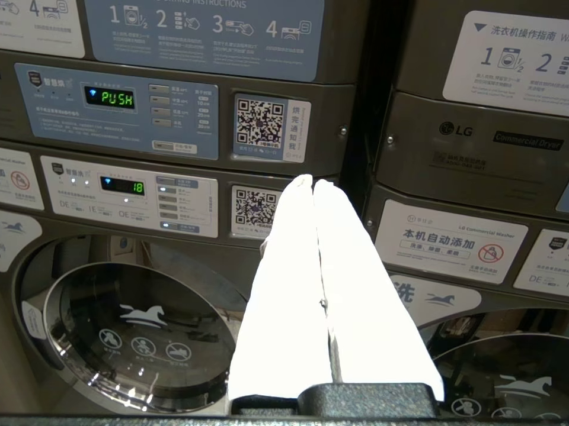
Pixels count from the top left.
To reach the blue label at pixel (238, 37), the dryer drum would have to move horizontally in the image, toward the right.
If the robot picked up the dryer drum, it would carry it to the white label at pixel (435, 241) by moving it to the right in the frame.
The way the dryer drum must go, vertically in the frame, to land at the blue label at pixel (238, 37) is up.
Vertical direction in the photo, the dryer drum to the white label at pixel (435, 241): up.
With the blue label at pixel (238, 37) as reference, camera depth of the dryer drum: farther.
